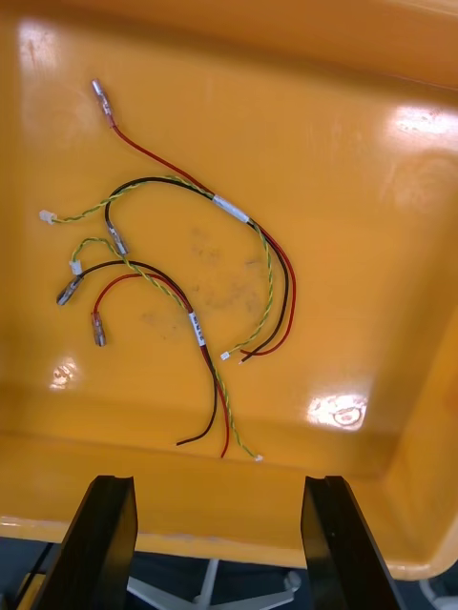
1. What depth would a depth sensor at the camera report for the surface at (296, 91)?
A: 5.4 in B: 7.6 in
B: 7.6 in
2. Ranking the surface at (405, 188) and the surface at (189, 345) by distance from the camera, which comes out farther?
A: the surface at (405, 188) B: the surface at (189, 345)
B: the surface at (189, 345)
3. Guess how far the surface at (156, 171) is from the lens.
A: 8.2 in B: 3.7 in
A: 8.2 in
4. How distant is the surface at (191, 416) from the surface at (373, 384)?
A: 8.3 in B: 5.1 in
B: 5.1 in
5. Check which of the surface at (373, 384) and the surface at (350, 20) is farther from the camera.
A: the surface at (373, 384) B: the surface at (350, 20)
A: the surface at (373, 384)
6. The surface at (405, 188) from the surface at (296, 91), distance?
A: 3.2 in B: 5.3 in C: 2.0 in D: 1.2 in
A: 3.2 in
